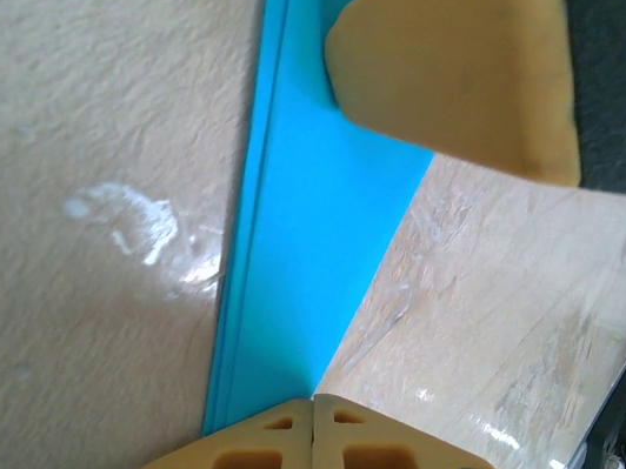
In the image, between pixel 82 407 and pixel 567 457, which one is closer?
pixel 82 407

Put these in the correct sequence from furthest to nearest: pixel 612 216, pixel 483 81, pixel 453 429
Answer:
pixel 612 216
pixel 453 429
pixel 483 81

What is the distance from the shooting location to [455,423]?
14.8cm

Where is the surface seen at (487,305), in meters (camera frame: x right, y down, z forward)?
(0.055, 0.022, 0.144)

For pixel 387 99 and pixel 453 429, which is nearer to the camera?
pixel 387 99

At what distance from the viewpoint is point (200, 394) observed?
0.075 metres

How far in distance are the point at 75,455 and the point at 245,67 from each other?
0.060 meters

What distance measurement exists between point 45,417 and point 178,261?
0.027 m

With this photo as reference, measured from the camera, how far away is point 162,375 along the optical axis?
69mm

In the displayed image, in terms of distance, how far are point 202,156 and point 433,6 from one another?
3.6cm

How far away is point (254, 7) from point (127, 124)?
0.083 ft

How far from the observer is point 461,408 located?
0.148m

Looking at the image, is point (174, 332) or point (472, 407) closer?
point (174, 332)

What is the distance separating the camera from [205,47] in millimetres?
62

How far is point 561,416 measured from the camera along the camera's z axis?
0.242m

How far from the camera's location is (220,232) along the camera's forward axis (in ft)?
0.231

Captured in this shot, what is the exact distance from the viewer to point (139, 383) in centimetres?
6.6

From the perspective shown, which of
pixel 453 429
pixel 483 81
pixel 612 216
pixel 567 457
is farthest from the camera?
pixel 567 457

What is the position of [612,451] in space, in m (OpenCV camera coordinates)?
(0.218, 0.158, 0.328)

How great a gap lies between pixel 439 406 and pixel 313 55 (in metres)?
0.109

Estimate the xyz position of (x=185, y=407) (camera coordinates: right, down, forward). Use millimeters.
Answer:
(-21, 28, 73)

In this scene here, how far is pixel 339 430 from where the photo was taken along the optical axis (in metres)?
0.074
